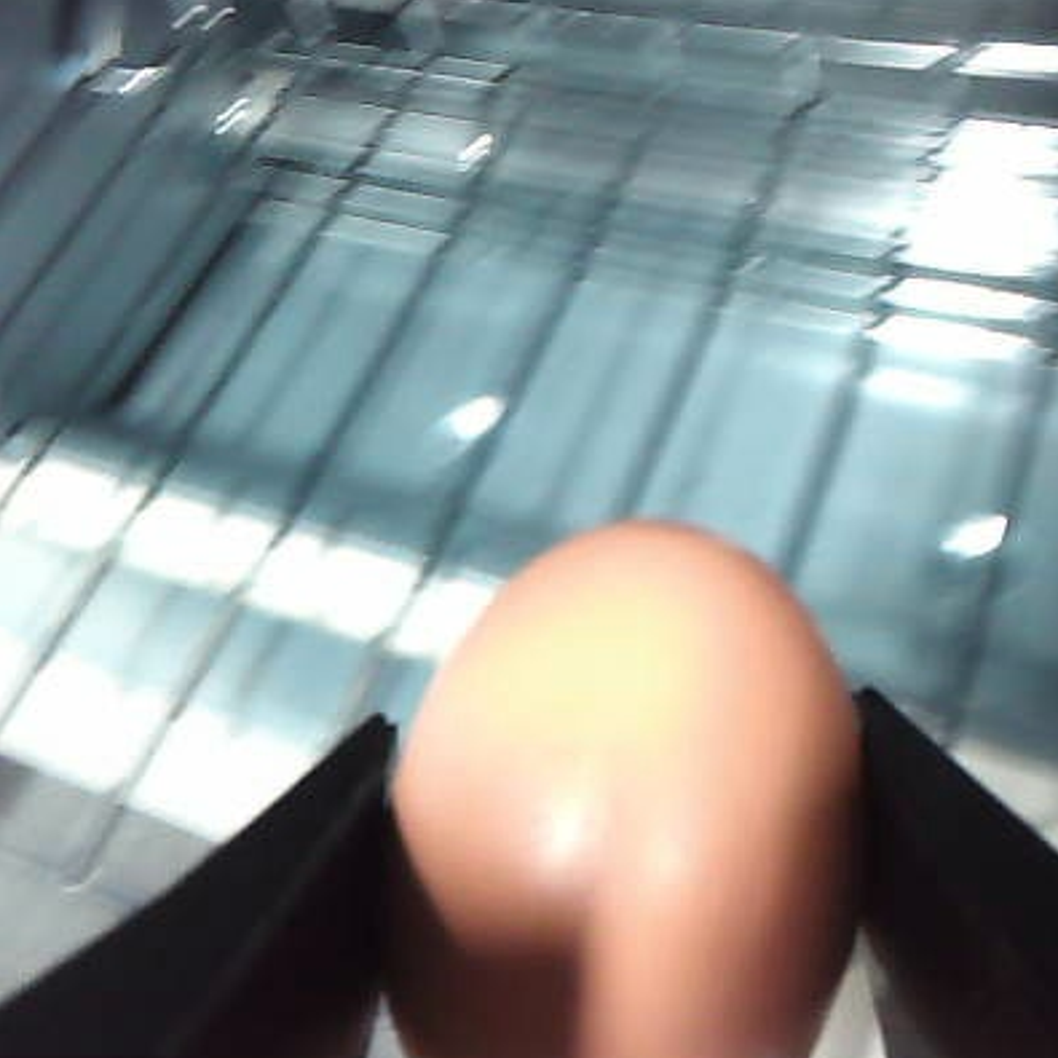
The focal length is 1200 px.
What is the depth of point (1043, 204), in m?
0.24
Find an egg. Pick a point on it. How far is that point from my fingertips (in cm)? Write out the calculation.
Where the fingertips would meet: at (625, 741), depth ~ 12.3 cm
Egg: at (622, 898), depth ~ 8.9 cm
Ahead = object depth - fingertip depth = 8.9 - 12.3 = -3.4 cm
Right of the fingertips ~ -0.1 cm
Down from the fingertips ~ 0.3 cm
Total distance = sqrt(ahead**2 + right**2 + down**2) = sqrt((-3.4)**2 + (-0.1)**2 + 0.3**2) = 3.4 cm
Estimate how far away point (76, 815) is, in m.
0.23
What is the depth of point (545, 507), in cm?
23.2
